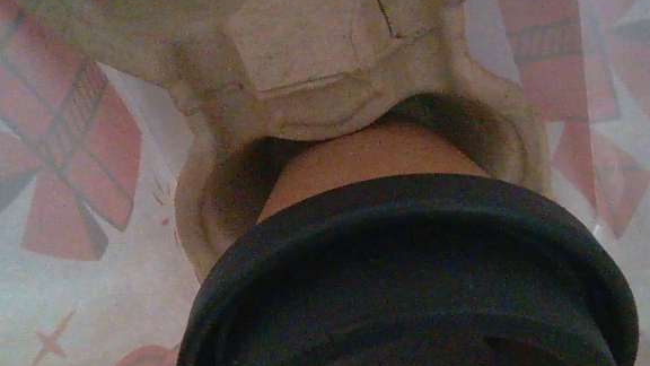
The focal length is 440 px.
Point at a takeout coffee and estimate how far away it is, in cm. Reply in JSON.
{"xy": [418, 315], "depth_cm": 5.8}
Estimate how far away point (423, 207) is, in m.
0.067
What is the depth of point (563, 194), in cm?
17.6
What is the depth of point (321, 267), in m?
0.070
